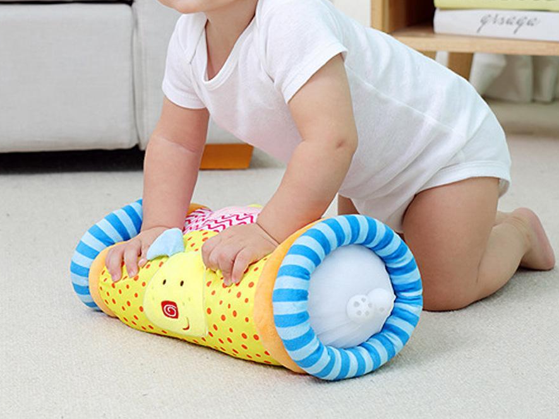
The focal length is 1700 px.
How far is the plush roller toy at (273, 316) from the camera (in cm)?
169.4
